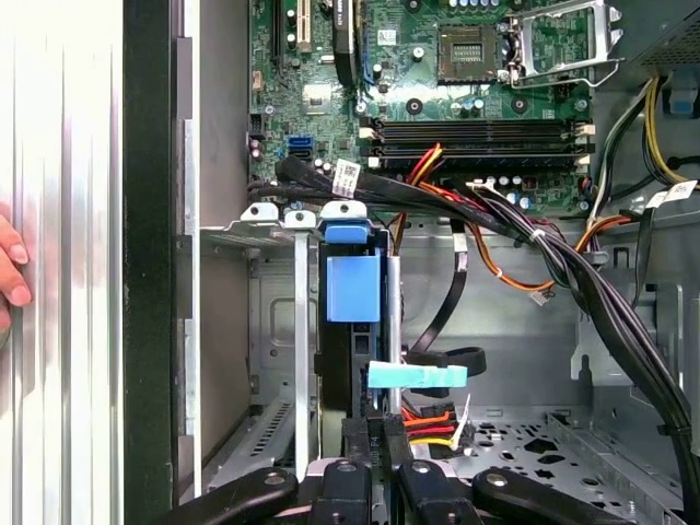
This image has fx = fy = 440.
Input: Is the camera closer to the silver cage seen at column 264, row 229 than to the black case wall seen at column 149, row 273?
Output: nope
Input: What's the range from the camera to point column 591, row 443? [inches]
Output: 11.0 inches
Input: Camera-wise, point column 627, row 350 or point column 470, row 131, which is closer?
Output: point column 627, row 350
